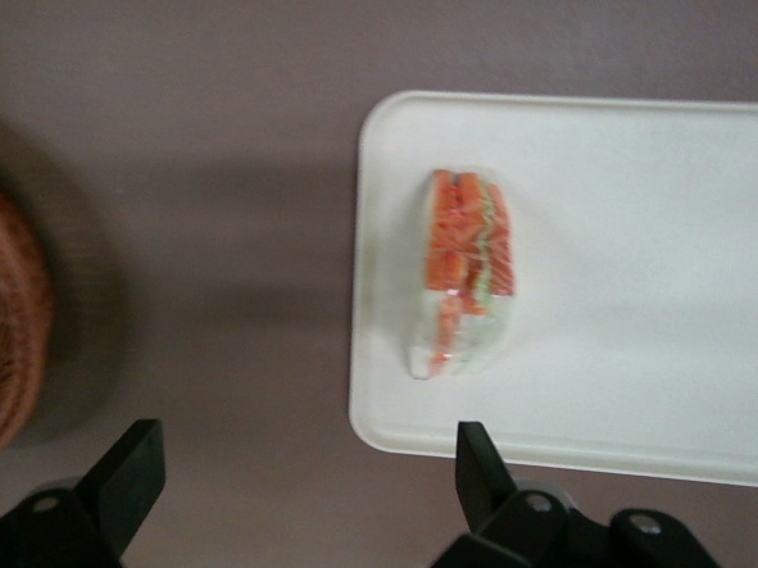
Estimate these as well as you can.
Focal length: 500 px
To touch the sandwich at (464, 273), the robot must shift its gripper 7.1 cm to the right, 3.3 cm up and 9.8 cm forward.
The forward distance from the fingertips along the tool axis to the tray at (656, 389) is 18.8 cm.
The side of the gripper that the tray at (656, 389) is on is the right.
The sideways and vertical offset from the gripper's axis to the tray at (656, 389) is 23.6 cm to the right and 6.9 cm down.
